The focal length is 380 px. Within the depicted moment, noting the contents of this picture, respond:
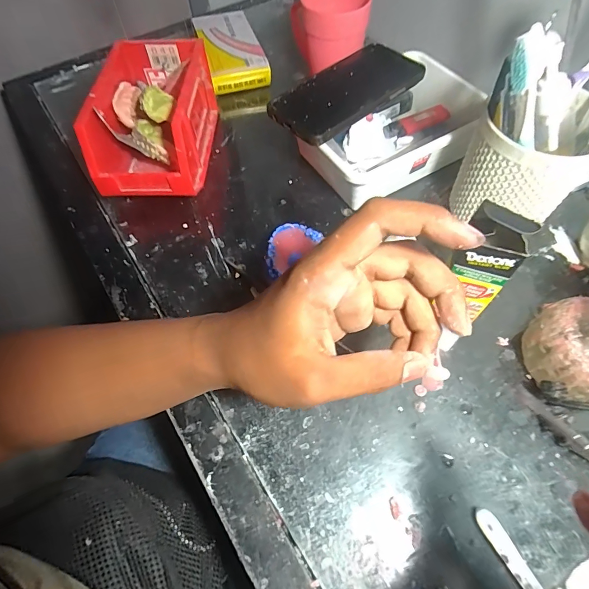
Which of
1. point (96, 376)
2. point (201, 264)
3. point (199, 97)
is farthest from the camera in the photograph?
point (199, 97)

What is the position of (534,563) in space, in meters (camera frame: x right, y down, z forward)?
(0.156, 0.175, 0.245)

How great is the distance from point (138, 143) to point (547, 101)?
36.7 cm

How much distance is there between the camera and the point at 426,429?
289 millimetres

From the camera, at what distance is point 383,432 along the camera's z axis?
28.9cm

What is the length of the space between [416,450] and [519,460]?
7.3 cm

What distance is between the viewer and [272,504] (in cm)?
27.0

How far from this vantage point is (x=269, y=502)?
0.889ft

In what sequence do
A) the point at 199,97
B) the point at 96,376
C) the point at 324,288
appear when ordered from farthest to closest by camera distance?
the point at 199,97 → the point at 96,376 → the point at 324,288

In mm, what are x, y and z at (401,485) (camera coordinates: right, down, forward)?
(77, 136, 270)

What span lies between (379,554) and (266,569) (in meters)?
0.076

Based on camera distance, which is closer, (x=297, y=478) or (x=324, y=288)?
(x=324, y=288)

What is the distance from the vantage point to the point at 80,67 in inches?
21.44

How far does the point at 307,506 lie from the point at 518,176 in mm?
297

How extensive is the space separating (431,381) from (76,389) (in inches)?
9.41

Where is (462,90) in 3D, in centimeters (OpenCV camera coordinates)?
(18.0, -21.8, 40.4)

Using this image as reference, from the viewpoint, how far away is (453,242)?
0.173 m

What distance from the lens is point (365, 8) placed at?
0.412m

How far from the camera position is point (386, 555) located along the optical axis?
0.249 meters

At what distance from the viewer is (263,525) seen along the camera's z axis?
263 mm

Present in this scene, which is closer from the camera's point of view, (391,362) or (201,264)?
(391,362)

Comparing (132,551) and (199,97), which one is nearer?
(132,551)

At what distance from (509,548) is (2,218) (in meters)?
0.888
